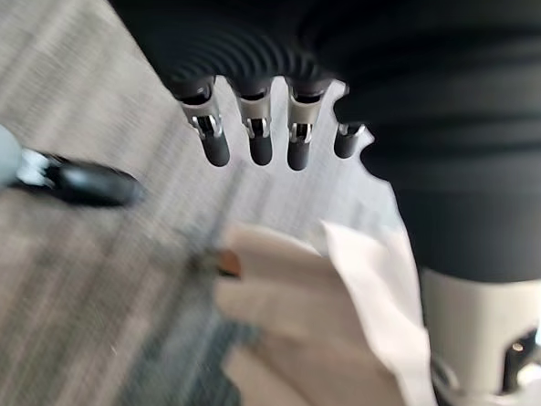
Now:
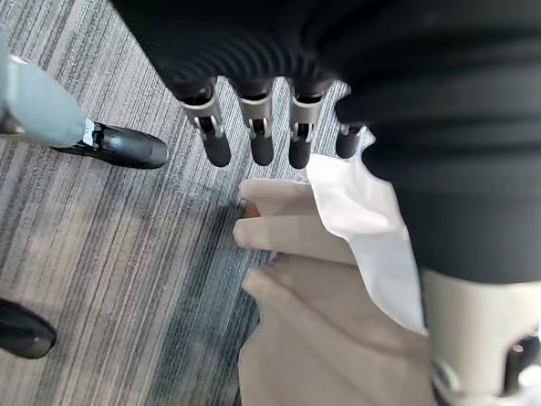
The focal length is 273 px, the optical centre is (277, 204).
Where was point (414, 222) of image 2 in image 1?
on the gripper
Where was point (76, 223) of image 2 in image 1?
[9, 272]
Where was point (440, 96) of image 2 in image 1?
on the gripper
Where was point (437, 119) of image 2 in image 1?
on the gripper
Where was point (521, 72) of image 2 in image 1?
on the gripper
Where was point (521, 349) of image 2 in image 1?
on the gripper
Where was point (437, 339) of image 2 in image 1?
on the gripper
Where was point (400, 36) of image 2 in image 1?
on the gripper
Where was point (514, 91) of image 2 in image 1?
on the gripper
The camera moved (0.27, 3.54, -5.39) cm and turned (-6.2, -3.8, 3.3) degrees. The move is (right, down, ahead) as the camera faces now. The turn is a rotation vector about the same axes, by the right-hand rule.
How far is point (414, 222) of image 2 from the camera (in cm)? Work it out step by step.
In image 1: it moves with the camera, so can't triangulate
Depth by eye ≈ 6.0 cm
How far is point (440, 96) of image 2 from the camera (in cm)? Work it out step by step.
In image 1: it moves with the camera, so can't triangulate
Depth by eye ≈ 4.6 cm
